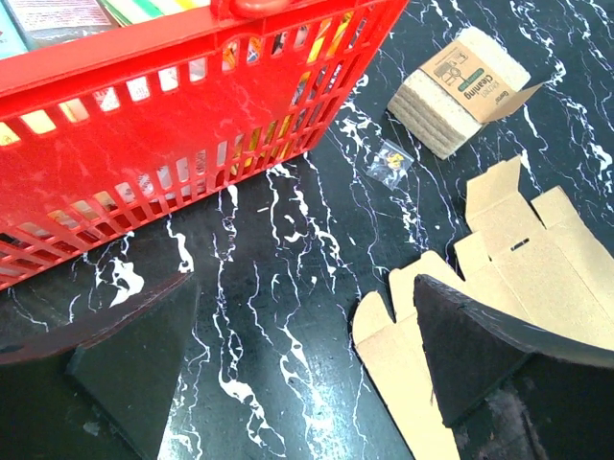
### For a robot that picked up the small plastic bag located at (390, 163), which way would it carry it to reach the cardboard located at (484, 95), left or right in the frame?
right

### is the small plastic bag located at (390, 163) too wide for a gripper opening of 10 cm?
nope

